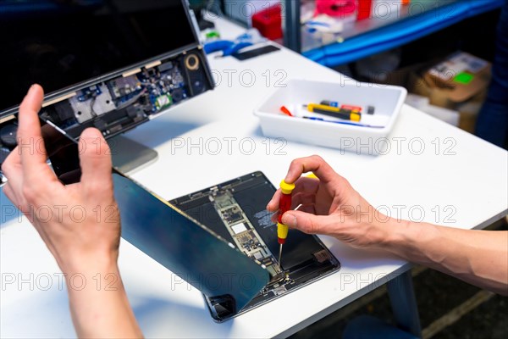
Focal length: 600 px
Input: Looking at this photo, is the storage box seen at (334, 130) or the tool on table seen at (281, 211) farther from where the picture was taken?
Output: The storage box is further.
Input: Quick one: depth of the blue marker pen seen at (342, 122)?
Output: That's 110.9 cm.
Input: I need the actual distance from the tool on table seen at (281, 211) to the spot at pixel (85, 36), not the on-screen one.
Output: Around 44.3 cm.
Input: how far past the spot at pixel (332, 49) is the cardboard box seen at (455, 86), depth-wise
Output: 25.3 cm behind.
Input: So how far is the disassembled tablet seen at (257, 238) from the blue marker pen seen at (342, 122)?
Output: Around 32.1 cm.
Input: I need to know which of the spot at pixel (85, 11) and the spot at pixel (61, 152) is farther from the camera.
Output: The spot at pixel (85, 11) is the more distant one.
Input: Where along the depth axis is the disassembled tablet seen at (257, 238), counting from the camera?
Output: Depth: 90.4 cm.
Input: 240 cm — is the spot at pixel (85, 36) closer than that to the camera?
Output: yep
